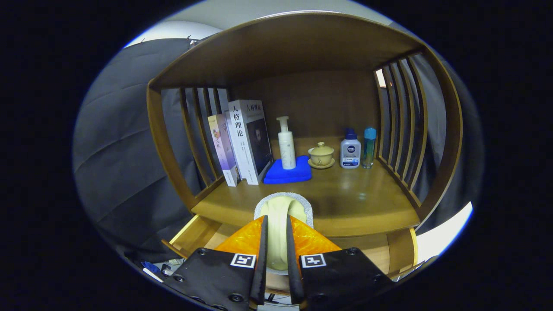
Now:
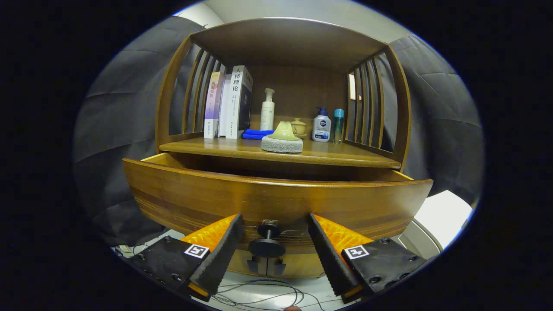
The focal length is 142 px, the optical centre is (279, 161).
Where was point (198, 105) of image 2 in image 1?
[209, 149]
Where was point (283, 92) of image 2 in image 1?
[300, 108]
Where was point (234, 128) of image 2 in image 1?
[253, 174]
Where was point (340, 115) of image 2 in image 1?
[372, 137]
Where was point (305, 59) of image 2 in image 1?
[314, 63]
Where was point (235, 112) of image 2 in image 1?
[250, 159]
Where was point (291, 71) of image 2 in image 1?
[303, 78]
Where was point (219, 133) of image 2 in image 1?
[241, 176]
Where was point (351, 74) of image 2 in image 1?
[378, 72]
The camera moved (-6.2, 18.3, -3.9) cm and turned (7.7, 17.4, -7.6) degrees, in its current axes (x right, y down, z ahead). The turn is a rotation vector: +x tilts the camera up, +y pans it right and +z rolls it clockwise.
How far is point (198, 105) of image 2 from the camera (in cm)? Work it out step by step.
Same point in image 1: (209, 149)
Lens distortion: too large to triangulate
Depth by eye ≈ 35.4 cm
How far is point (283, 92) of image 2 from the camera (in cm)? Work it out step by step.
Same point in image 1: (300, 108)
Lens distortion: too large to triangulate
Depth by eye ≈ 51.3 cm
